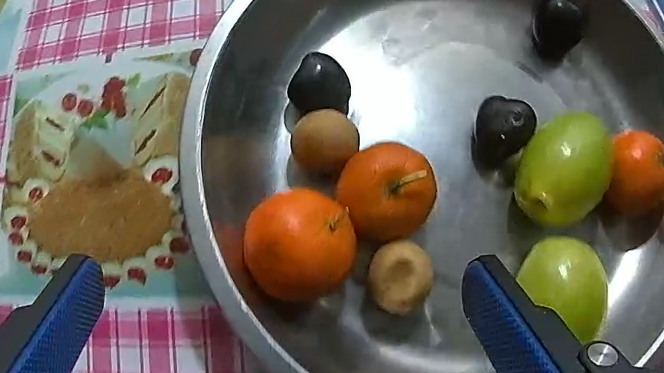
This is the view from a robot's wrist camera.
Prompt: Pushing the small brown fruit at (325, 136) away from the green mango-shaped fruit at (564, 173): right or left, camera view?
Response: Left

Prompt: Of the small brown fruit at (325, 136) and the green mango-shaped fruit at (564, 173), how many sit further right in the photo than the green mango-shaped fruit at (564, 173): none or one?
Response: None

